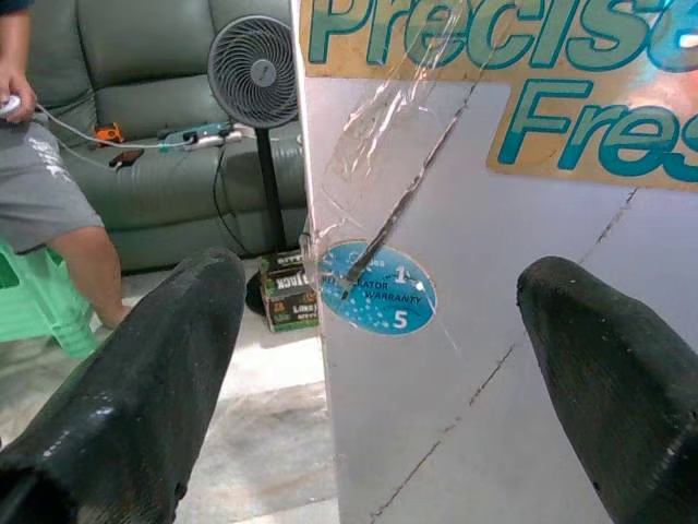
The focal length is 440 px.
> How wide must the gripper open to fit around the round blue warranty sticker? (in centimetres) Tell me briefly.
I'd put it at 7.4cm.
